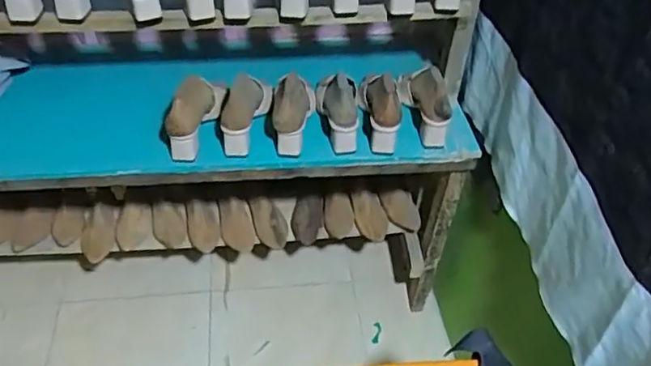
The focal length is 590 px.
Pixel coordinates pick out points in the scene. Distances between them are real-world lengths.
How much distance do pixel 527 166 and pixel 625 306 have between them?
1.196 ft

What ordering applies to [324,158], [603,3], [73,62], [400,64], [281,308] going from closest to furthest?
1. [603,3]
2. [324,158]
3. [73,62]
4. [400,64]
5. [281,308]

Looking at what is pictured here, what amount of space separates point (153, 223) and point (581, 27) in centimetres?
109.3

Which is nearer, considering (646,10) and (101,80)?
(646,10)

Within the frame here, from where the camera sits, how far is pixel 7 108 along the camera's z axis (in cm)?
130.7

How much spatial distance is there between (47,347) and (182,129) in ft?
2.733

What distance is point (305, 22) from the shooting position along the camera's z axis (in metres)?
1.138

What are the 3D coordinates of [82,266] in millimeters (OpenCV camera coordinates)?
(-706, 243, 1715)

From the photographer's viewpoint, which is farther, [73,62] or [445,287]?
[445,287]

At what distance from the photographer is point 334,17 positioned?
3.683 ft

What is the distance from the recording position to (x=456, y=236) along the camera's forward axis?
147.9 cm

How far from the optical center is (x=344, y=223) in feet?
5.238

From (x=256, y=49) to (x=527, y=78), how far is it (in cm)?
77.6

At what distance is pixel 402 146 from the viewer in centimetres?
124.3

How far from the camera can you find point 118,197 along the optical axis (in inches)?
63.16

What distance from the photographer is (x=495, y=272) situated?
1.423m

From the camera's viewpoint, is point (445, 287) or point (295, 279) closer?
point (445, 287)

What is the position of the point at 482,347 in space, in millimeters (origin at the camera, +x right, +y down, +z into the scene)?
(215, 225, 806)

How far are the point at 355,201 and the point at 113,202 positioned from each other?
64.9 cm

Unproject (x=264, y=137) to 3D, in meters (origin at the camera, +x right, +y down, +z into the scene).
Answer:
(-0.126, -0.095, 1.223)

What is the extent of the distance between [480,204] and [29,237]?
1150 mm

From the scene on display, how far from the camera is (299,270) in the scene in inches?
70.12

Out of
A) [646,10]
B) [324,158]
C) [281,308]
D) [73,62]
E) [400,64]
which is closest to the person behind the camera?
[646,10]
